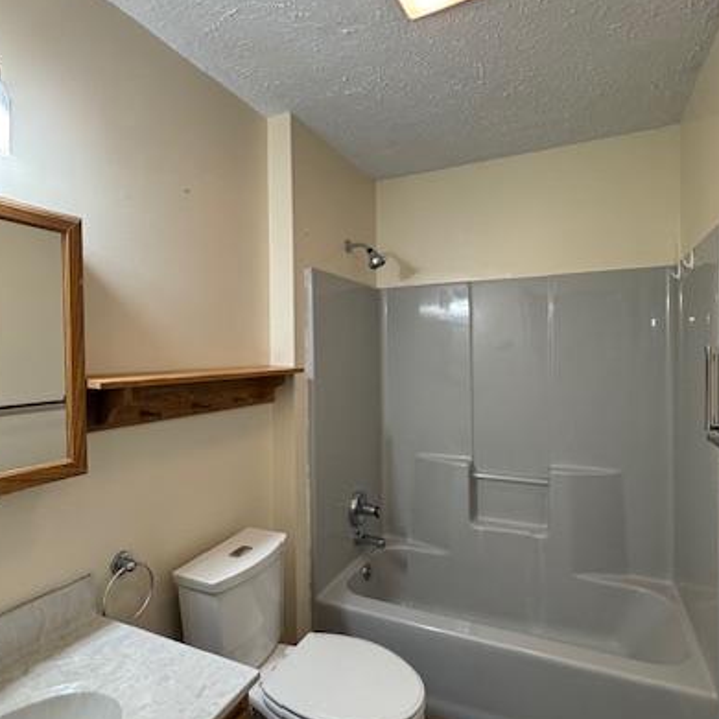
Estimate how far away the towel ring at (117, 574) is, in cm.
130.2
